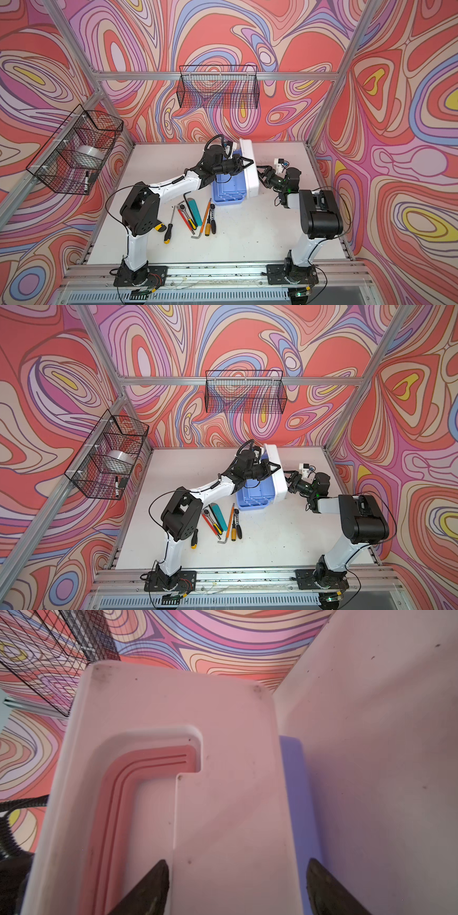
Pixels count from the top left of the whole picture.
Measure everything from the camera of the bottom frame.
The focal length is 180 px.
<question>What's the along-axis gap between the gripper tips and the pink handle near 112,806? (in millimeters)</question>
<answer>23 mm.</answer>
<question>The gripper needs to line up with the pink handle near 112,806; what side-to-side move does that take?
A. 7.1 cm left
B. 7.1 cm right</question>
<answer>A</answer>
